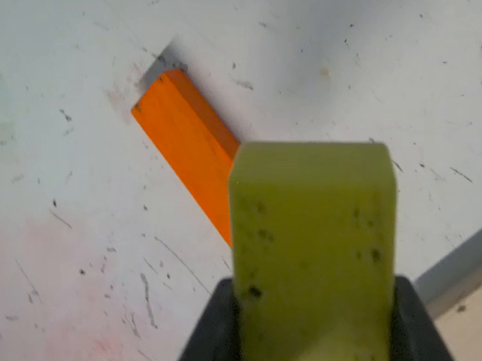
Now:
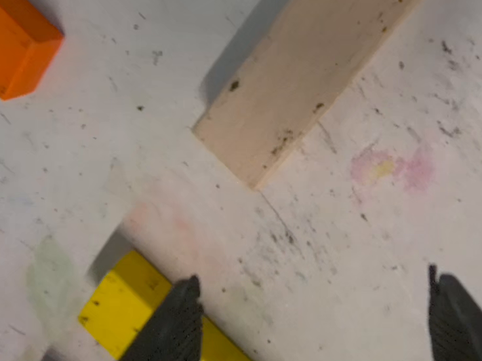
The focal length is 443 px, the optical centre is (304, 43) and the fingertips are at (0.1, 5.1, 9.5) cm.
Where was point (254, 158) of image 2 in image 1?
out of view
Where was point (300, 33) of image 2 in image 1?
out of view
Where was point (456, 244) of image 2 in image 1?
out of view
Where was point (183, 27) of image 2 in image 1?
[404, 236]
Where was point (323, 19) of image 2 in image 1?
out of view
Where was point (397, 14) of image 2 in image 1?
out of view
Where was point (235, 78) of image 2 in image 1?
[462, 304]
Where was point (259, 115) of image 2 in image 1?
[481, 337]
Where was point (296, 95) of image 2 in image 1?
out of view
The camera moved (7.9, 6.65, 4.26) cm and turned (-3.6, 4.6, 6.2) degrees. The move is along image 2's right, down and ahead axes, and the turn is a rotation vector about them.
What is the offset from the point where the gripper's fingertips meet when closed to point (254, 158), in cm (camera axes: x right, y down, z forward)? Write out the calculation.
Same point in image 1: out of view, so can't triangulate
Estimated depth ~ 14.3 cm
Right of the camera ~ -1.6 cm
Down from the camera ~ 3.5 cm
From the fingertips = (right, down, depth) - fingertips = (-1.6, 3.5, 14.3) - (0.1, 5.1, 9.5) = (-1.7, -1.6, 4.8) cm
Between the fingers? no
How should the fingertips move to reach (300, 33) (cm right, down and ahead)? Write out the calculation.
Same point in image 1: out of view, so can't triangulate
Estimated depth ~ 13.4 cm
Right of the camera = (x - centre x) * depth / focal length = (300 - 304) * 13.4 / 443 = -0.1 cm
Down from the camera = (y - centre y) * depth / focal length = (33 - 43) * 13.4 / 443 = -0.3 cm
From the fingertips = (right, down, depth) - fingertips = (-0.1, -0.3, 13.4) - (0.1, 5.1, 9.5) = (-0.2, -5.4, 3.9) cm
Between the fingers? no
